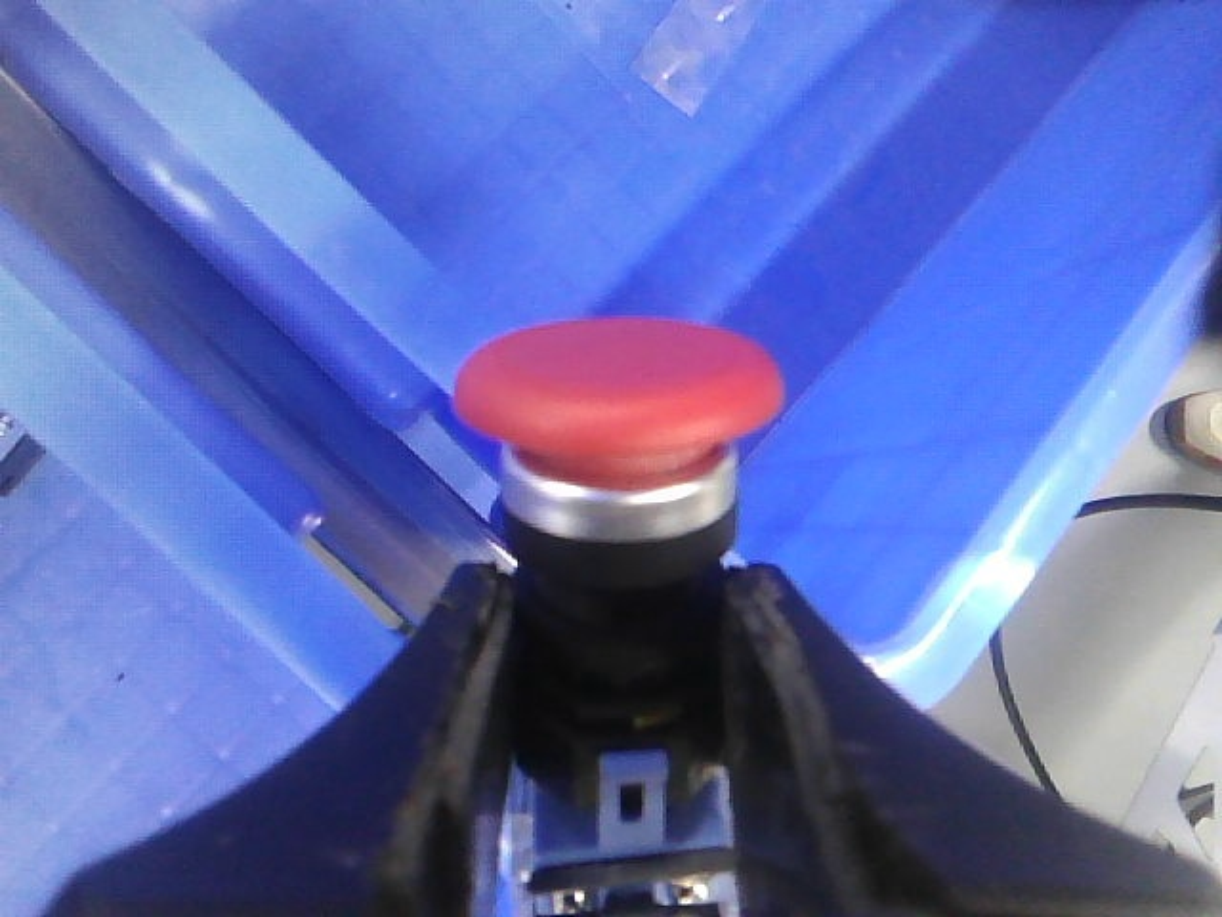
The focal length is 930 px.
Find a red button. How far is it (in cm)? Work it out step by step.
Pixel: (604, 402)
Edges: (455, 403), (781, 403)
Size in pixels = 781 - 455 = 326 px
True size: about 3.5 cm
Distance = focal length * true size / size in pixels = 930 * 3.5 / 326 = 10.0 cm
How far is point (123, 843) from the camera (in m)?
0.283
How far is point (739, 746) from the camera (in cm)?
10.3
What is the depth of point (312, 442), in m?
0.205
